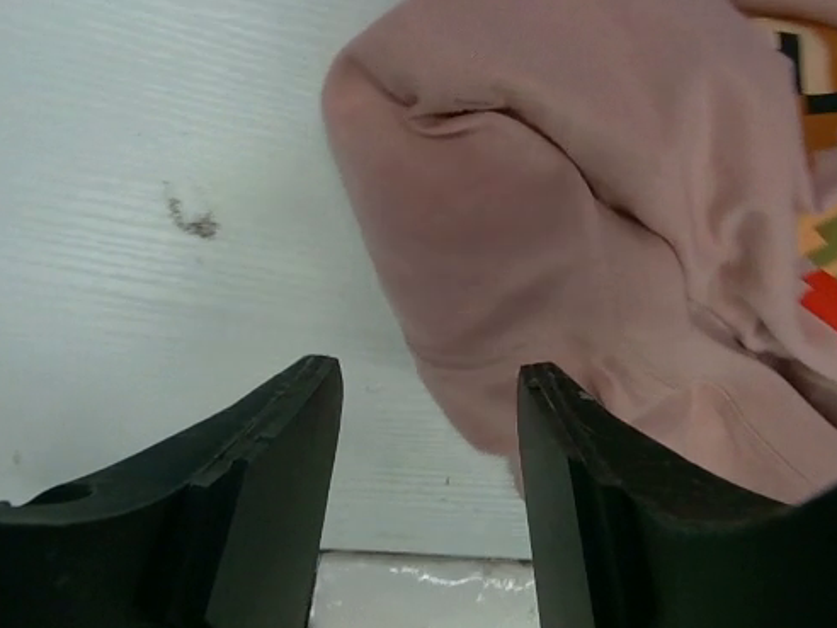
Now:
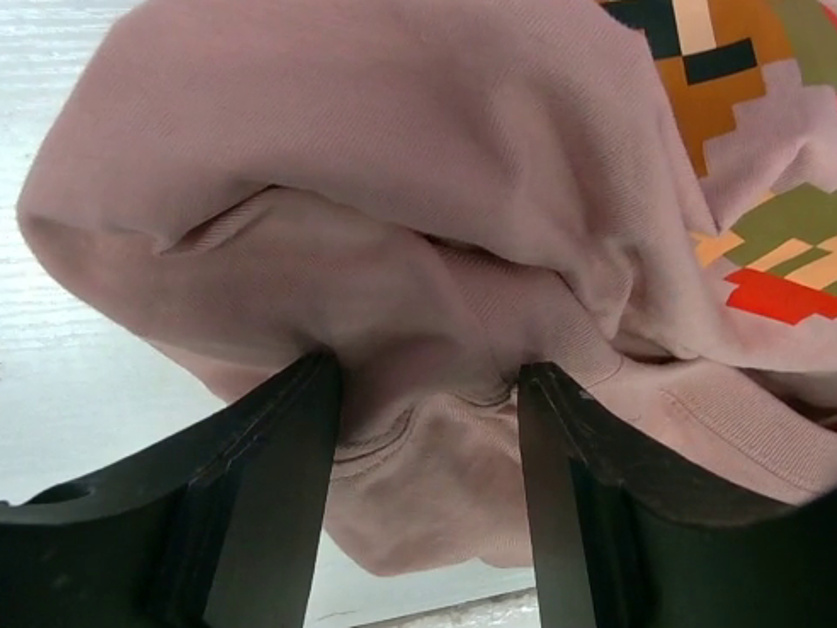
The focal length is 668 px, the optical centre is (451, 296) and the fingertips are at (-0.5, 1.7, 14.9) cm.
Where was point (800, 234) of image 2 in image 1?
out of view
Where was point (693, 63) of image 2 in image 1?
[813, 100]
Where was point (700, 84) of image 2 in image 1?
[815, 115]
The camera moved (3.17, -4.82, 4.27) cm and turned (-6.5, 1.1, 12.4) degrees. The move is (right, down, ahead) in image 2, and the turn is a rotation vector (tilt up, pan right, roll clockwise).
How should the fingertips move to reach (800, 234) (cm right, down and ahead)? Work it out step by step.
Match in image 1: out of view, so can't triangulate
Depth ≈ 14.5 cm
Right of the camera = (x − centre x) × depth ÷ focal length = (800 − 451) × 14.5 ÷ 668 = 7.6 cm
Down from the camera = (y − centre y) × depth ÷ focal length = (234 − 296) × 14.5 ÷ 668 = -1.3 cm
Offset = (right, down, depth) − fingertips = (7.6, -1.3, 14.5) − (-0.5, 1.7, 14.9) = (8.1, -3.0, -0.4) cm
If I closed now, would that point be between the fingertips? no
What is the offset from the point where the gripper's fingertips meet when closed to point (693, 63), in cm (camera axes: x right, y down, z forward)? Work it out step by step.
Match in image 1: (813, 100)
Lens distortion: small
Corrected for the turn = (813, 100) rotated by (6.5, -1.1, -12.4) degrees = (753, -59)
Shift in y = -59 − 63 = -122 px
Pixels from centre = -59 − 296 = -355 px
Depth = (focal length × move down − pixels from centre × move ahead) ÷ shift = (668 × (-4.82) − (-355) × 4.27) ÷ (-122) = (-3219.76 − (-1515.85)) ÷ (-122) = -1703.91 ÷ (-122) = 14.0 cm
Right of the camera = (x − centre x) × depth ÷ focal length = (693 − 451) × 14.0 ÷ 668 = 5.1 cm
Down from the camera = (y − centre y) × depth ÷ focal length = (63 − 296) × 14.0 ÷ 668 = -4.9 cm
Offset = (right, down, depth) − fingertips = (5.1, -4.9, 14.0) − (-0.5, 1.7, 14.9) = (5.6, -6.6, -0.9) cm
If I closed now, would that point be between the fingertips? no
